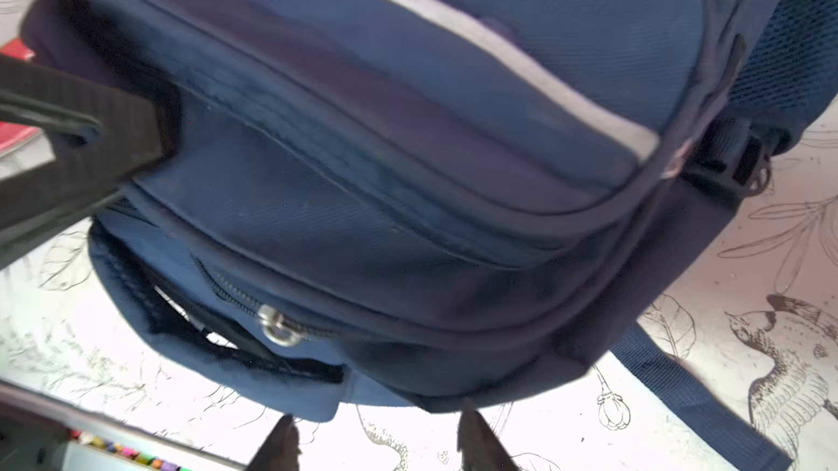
Suppose a hand presses on the camera-view left side of the strap at 732,438 and shoves it sideways; will the strap at 732,438 go toward the gripper or away from the gripper?
=> away from the gripper
Were the strap at 732,438 moved across to the gripper's other side, would it appear left of the gripper in the image?
=> yes
